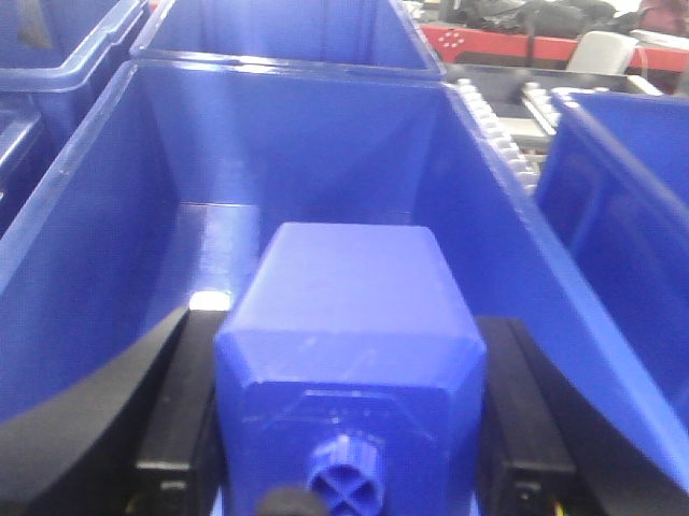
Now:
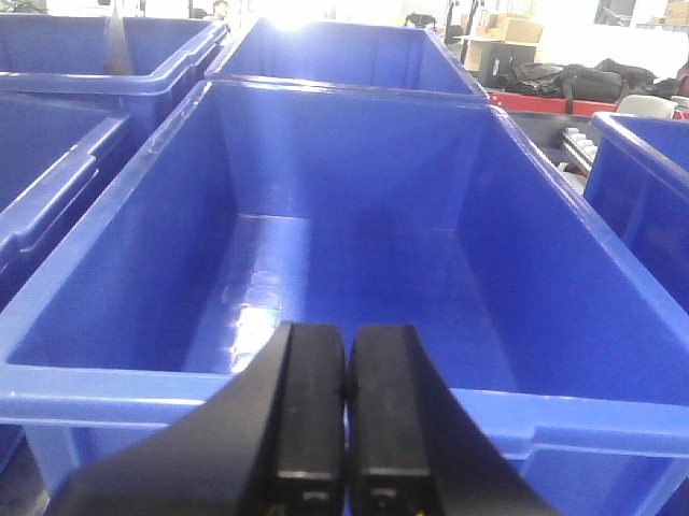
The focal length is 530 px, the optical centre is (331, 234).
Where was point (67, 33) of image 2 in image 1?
out of view
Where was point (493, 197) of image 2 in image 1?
[447, 186]
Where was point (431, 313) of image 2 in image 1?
hidden
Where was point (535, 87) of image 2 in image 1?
[497, 23]
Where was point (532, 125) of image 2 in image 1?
[490, 80]
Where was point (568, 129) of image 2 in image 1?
[528, 84]
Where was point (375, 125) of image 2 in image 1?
[323, 106]
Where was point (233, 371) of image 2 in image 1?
hidden
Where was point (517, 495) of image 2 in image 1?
on the gripper
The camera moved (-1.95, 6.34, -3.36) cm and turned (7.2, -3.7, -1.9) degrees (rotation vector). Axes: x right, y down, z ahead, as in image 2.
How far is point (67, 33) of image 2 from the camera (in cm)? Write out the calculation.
In image 1: out of view, so can't triangulate
Depth ≈ 79.5 cm
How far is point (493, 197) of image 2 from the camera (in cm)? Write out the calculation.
In image 1: (447, 186)
Lens distortion: small
Corrected for the turn = (447, 186) rotated by (-7.2, 3.7, 1.9) degrees = (484, 257)
Disparity in y = 257 − 197 = 60 px
Pixels from centre = 257 − 234 = 23 px
Depth = (focal length × move down − pixels from centre × move ahead) / disparity = (530 × 6.34 − 23 × (-3.36)) / 60 = (3360.2 − (-77.28)) / 60 = 3437.48 / 60 = 57.3 cm
